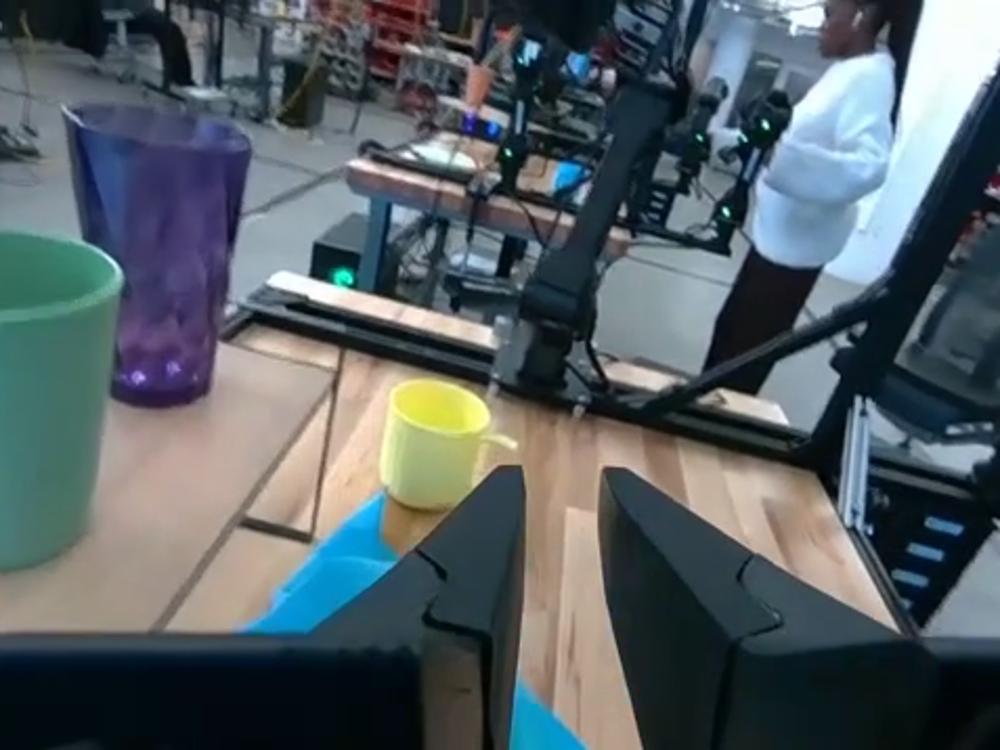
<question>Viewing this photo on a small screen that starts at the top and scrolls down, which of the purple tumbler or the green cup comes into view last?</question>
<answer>the green cup</answer>
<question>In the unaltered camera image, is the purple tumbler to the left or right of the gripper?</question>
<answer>left</answer>
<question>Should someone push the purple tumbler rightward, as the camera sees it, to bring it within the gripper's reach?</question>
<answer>yes</answer>
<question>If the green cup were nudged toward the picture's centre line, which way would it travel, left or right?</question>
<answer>right</answer>
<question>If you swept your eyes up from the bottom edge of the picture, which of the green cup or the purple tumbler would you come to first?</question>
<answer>the green cup</answer>
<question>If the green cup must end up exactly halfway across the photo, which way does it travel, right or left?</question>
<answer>right</answer>
